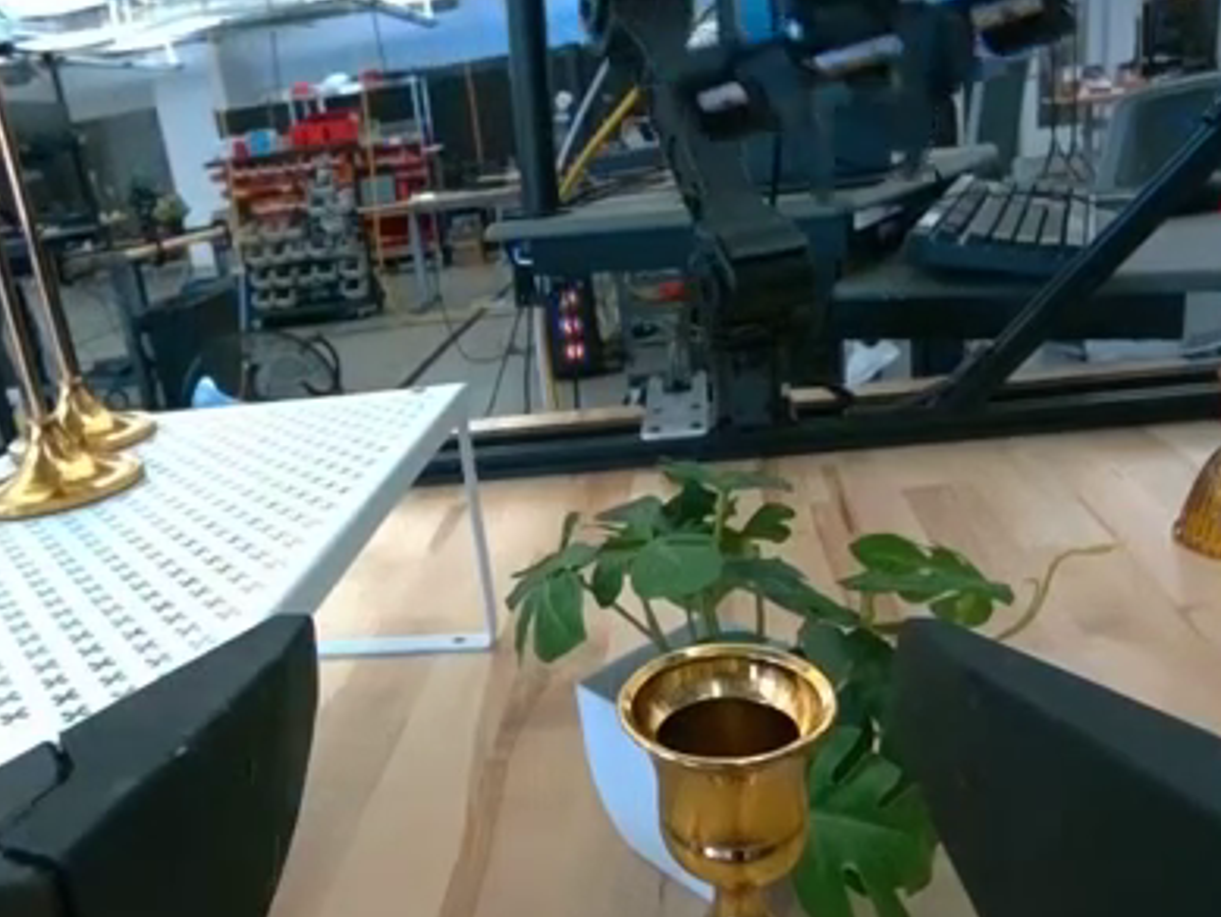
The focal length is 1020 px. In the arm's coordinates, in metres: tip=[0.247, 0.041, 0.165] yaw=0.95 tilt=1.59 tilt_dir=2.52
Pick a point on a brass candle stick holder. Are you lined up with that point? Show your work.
Brass candle stick holder: pixel (729, 705)
Going straight down, the gripper lands: below the image
Error right in the image ≈ 0.018 m
Error up in the image ≈ 0.045 m
Image right, in the arm's axes = (cos(yaw), sin(yaw)) = (cos(0.95), sin(0.95)) = (0.582, 0.813)
Image up, in the arm's axes = (-sin(yaw), cos(yaw)) = (-0.813, 0.582)
Move = error right × image right + error up × image up = 0.018 × (0.582, 0.813) + 0.045 × (-0.813, 0.582) = (-0.026, 0.041) m
Goal = tip + move = (0.247, 0.041) + (-0.026, 0.041) = (0.221, 0.082) m
Distance to move = √((-0.026)² + 0.041²) = 0.049 m
Lined up (within 0.02 m)? 0.049 ≥ 0.02, so no
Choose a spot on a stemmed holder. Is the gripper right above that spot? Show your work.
Stemmed holder: pixel (108, 428)
Going straight down, the gripper lands: below the image
Error right in the image ≈ -0.205 m
Error up in the image ≈ 0.347 m
Image right, in the arm's axes = (cos(yaw), sin(yaw)) = (cos(0.95), sin(0.95)) = (0.582, 0.813)
Image up, in the arm's axes = (-sin(yaw), cos(yaw)) = (-0.813, 0.582)
Move = error right × image right + error up × image up = -0.205 × (0.582, 0.813) + 0.347 × (-0.813, 0.582) = (-0.401, 0.035) m
Goal = tip + move = (0.247, 0.041) + (-0.401, 0.035) = (-0.154, 0.076) m
Distance to move = √((-0.401)² + 0.035²) = 0.403 m
Lined up (within 0.02 m)? 0.403 ≥ 0.02, so no
